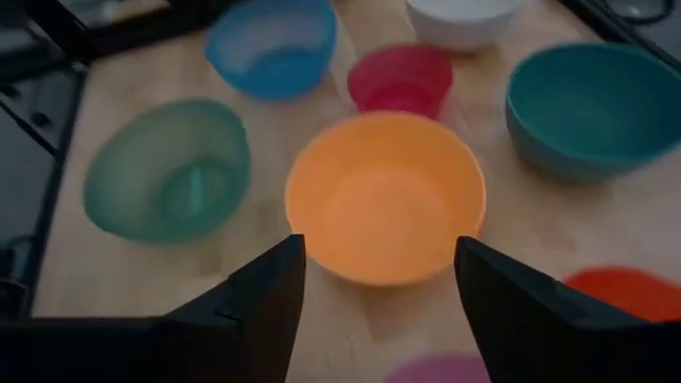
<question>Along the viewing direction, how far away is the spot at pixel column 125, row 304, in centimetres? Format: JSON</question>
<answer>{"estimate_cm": 34.1}</answer>
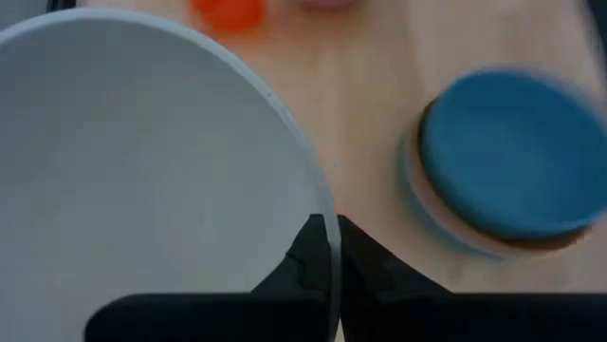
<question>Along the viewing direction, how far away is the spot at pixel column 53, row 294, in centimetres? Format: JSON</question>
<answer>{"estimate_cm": 13.6}</answer>
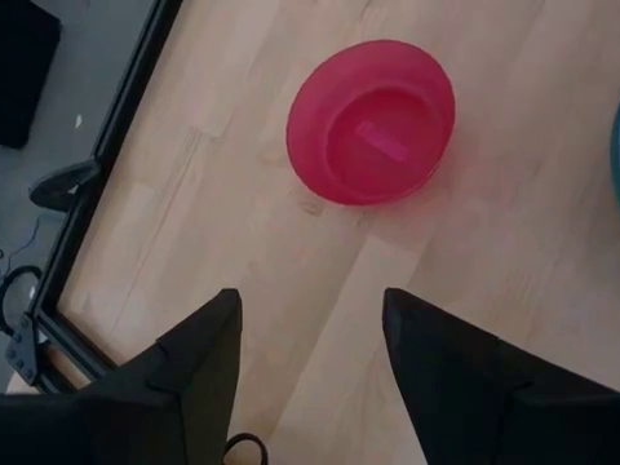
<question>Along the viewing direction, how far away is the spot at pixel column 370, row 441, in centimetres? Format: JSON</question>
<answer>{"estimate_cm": 30.5}</answer>
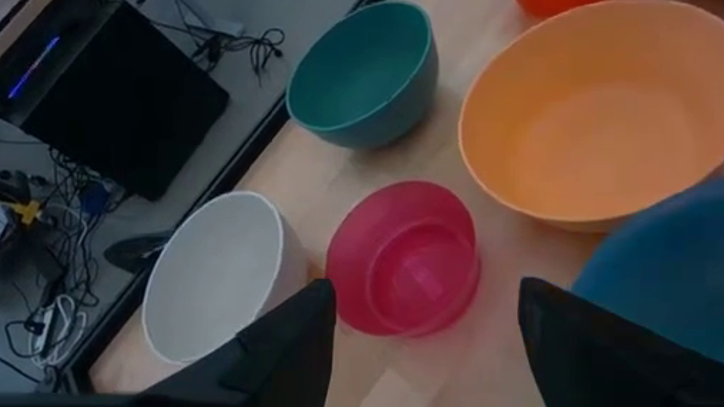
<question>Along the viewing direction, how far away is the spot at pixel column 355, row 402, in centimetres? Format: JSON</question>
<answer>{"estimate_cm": 33.2}</answer>
